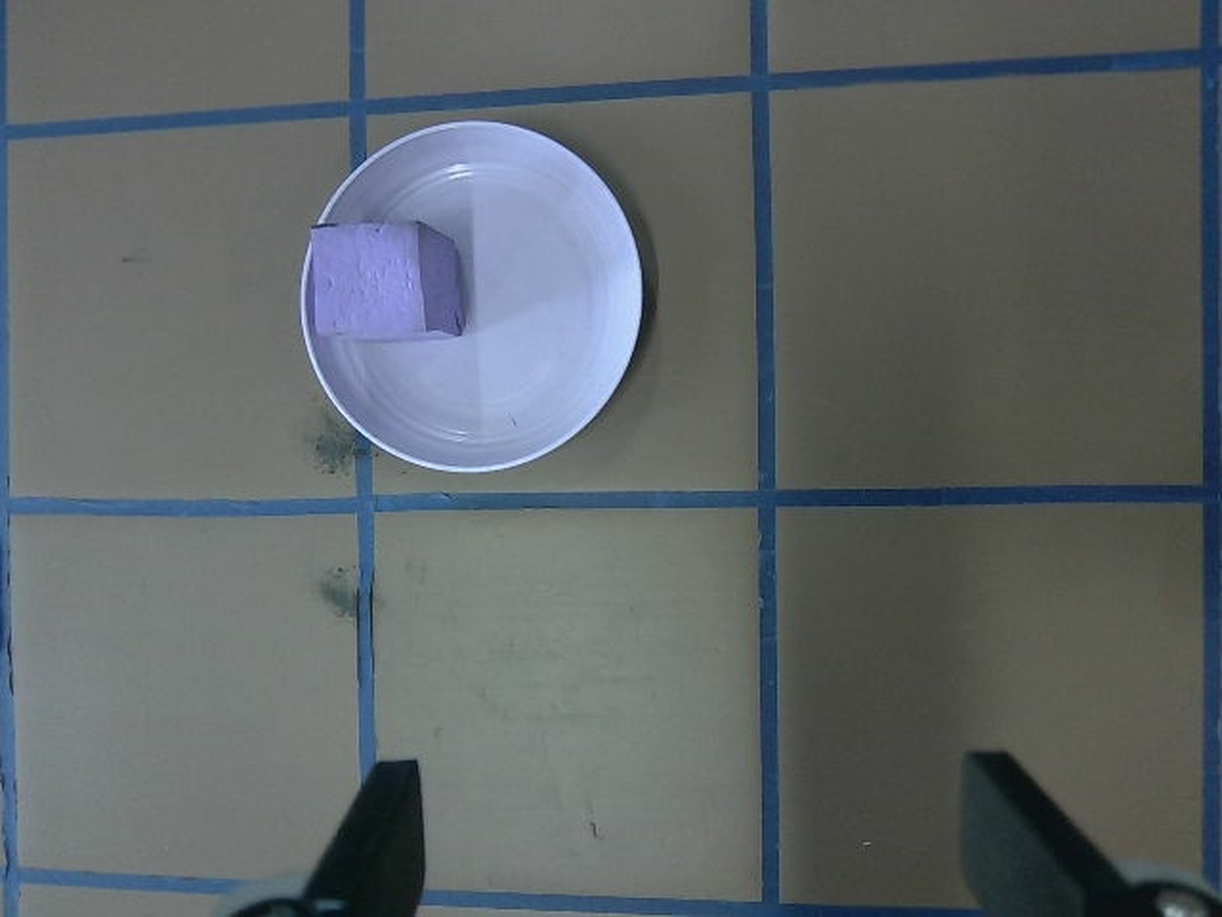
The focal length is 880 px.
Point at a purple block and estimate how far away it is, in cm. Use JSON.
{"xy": [384, 277], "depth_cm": 46.5}
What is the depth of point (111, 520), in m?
0.551
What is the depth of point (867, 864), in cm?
50.0
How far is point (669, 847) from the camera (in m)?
0.512
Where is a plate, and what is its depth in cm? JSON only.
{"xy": [485, 400], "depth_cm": 52.1}
